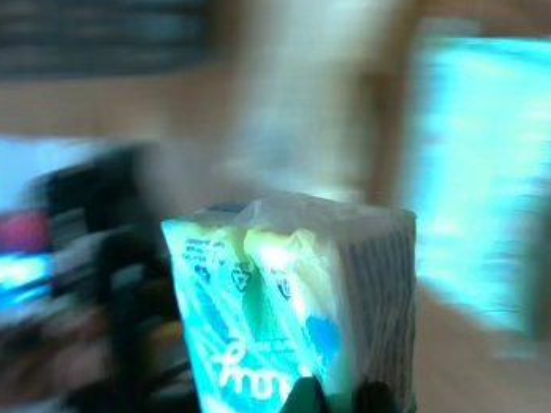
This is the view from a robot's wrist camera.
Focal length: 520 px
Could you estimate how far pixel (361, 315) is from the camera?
9 cm
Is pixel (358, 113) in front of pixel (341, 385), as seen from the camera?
no
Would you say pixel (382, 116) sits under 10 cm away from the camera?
no
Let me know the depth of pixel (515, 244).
19 cm
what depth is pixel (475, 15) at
23 cm
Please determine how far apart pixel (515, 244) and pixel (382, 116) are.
13 cm
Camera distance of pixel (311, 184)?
33 cm
